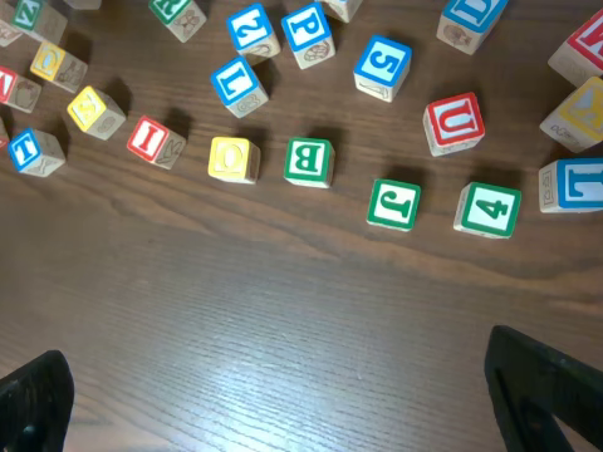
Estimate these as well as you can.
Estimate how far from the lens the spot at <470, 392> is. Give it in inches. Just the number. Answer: 11.4
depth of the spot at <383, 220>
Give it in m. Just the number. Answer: 0.276
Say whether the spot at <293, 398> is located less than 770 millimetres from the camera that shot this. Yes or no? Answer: yes
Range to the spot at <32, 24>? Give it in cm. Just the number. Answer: 34.4
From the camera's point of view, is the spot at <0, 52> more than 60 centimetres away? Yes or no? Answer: no
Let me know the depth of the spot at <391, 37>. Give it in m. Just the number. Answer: 0.313
